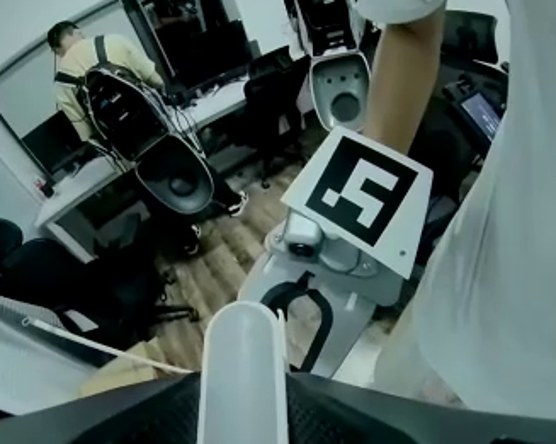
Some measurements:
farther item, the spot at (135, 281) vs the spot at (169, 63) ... spot at (169, 63)
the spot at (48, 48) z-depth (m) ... 1.34
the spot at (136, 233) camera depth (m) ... 1.08
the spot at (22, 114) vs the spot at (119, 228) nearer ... spot at (22, 114)
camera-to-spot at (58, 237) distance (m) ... 1.44
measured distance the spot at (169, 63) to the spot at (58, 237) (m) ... 1.75
